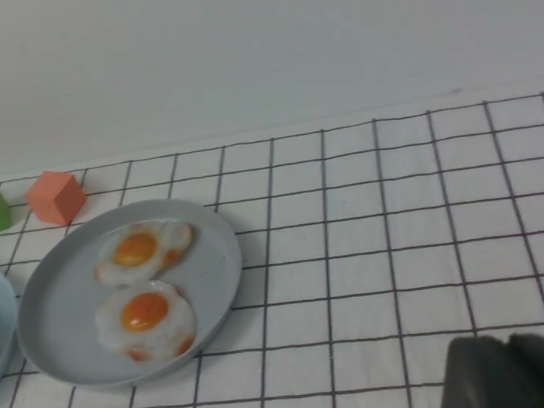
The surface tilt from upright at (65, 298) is 87°.
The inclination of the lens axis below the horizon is 43°.
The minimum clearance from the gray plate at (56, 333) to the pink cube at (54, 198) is 3.7cm.
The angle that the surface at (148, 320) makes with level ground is 10°.
